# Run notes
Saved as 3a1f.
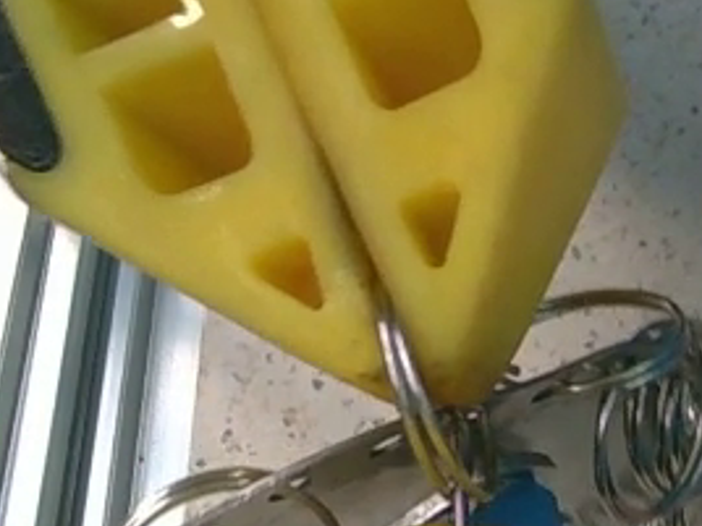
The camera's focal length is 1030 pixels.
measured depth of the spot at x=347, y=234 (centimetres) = 8.2
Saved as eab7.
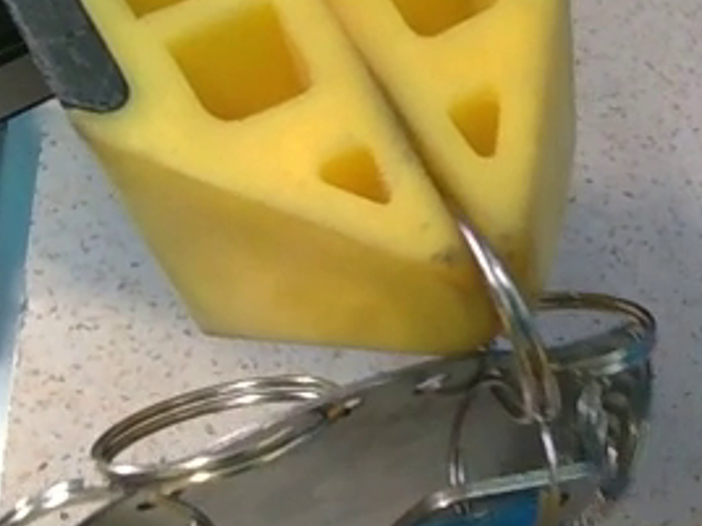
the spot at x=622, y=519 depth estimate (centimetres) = 35.1
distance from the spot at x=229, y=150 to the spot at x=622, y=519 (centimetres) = 29.8
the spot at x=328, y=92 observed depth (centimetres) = 9.0
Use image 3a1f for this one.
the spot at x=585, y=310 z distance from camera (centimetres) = 28.9
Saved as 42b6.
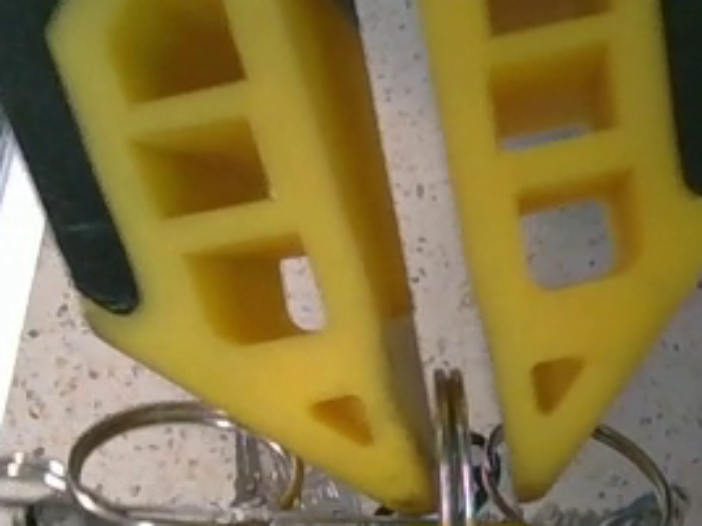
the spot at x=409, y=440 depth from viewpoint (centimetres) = 10.0
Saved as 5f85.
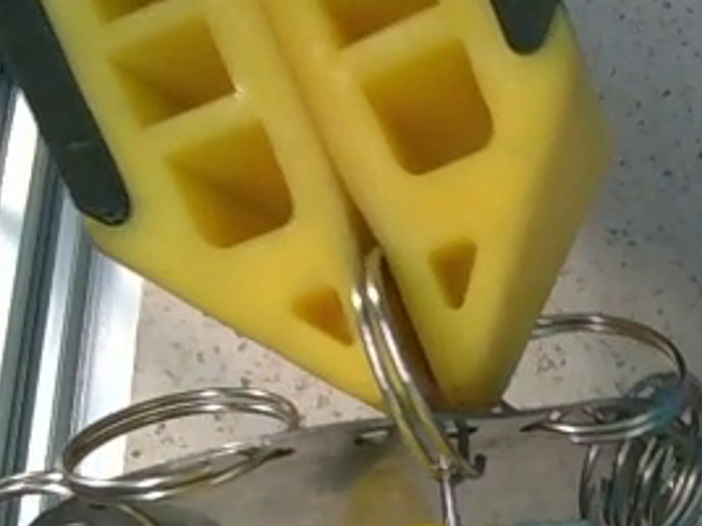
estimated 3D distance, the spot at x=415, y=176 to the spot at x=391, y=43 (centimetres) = 1.2
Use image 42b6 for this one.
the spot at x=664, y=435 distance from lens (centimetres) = 31.4
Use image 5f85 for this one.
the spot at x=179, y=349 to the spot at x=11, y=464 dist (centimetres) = 5.7
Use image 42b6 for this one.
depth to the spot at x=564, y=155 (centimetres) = 8.9
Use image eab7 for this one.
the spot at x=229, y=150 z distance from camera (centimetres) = 8.8
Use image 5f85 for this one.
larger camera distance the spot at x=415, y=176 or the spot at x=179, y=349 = spot at x=179, y=349
